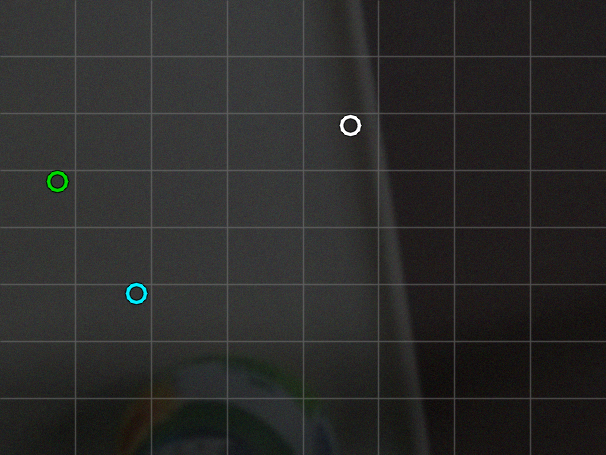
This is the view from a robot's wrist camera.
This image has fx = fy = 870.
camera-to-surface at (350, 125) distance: 0.204 m
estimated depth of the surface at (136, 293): 0.203 m
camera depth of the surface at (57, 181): 0.201 m
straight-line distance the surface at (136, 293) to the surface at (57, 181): 0.032 m
